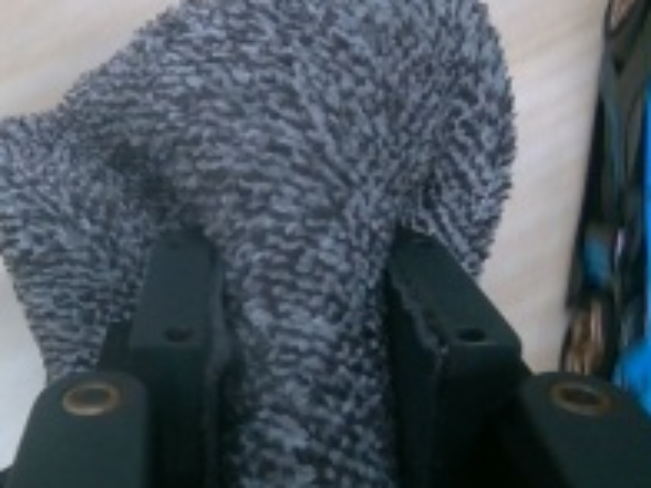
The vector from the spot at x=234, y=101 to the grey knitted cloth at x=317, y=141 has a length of 1.1 cm.
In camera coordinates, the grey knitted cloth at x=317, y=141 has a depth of 8.1 cm.
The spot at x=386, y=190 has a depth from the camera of 8.5 cm.
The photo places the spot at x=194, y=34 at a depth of 8.5 cm.
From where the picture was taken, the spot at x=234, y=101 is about 8.2 cm away.
